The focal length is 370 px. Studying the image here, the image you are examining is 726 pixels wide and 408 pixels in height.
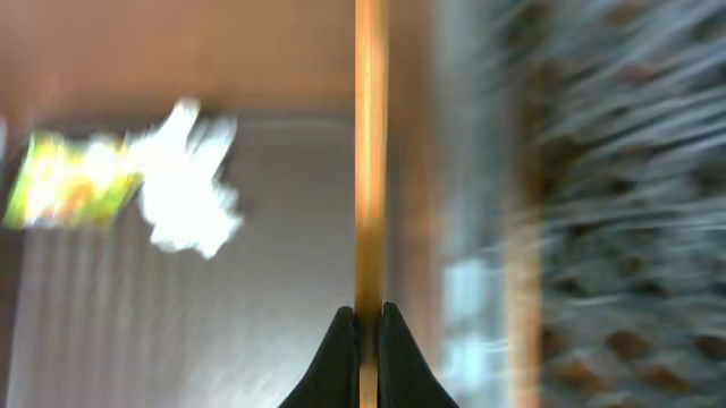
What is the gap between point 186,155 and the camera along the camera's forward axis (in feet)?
0.820

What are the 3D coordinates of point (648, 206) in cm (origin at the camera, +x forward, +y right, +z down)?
(24.3, 19.2, 0.3)

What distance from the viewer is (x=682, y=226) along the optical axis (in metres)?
0.240

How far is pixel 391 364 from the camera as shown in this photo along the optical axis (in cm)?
6.4

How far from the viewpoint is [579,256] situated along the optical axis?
0.242 metres

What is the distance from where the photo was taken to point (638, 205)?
24.3cm

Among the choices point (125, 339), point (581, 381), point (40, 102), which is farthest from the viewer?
point (40, 102)

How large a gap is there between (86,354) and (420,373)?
0.298m

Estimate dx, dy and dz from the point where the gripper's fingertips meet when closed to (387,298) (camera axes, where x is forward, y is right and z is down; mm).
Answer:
(157, 19, 31)

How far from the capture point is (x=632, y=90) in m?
0.253

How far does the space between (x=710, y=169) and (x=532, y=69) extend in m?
0.134

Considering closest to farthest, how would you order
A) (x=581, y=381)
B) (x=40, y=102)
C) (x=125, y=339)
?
(x=581, y=381), (x=125, y=339), (x=40, y=102)

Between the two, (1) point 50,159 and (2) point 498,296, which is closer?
(2) point 498,296

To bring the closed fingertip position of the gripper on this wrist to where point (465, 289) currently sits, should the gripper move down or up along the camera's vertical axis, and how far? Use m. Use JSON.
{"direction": "down", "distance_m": 0.024}

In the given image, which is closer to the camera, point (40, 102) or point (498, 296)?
point (498, 296)

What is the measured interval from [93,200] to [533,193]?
0.314m

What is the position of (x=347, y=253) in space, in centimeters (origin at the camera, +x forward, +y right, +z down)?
(25.9, -0.8, 3.6)

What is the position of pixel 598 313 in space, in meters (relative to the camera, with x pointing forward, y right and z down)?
(0.239, 0.156, 0.073)

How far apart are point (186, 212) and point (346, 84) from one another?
14.6 centimetres

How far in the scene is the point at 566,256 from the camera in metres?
0.242

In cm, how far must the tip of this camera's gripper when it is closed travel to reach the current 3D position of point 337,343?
2.4

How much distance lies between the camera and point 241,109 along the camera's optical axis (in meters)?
0.274

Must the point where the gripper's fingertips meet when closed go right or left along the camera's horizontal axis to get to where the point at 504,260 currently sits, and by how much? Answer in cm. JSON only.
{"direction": "right", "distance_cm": 9.7}

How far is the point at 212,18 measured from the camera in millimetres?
285

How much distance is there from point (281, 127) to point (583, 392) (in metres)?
0.273

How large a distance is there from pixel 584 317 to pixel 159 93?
343 millimetres
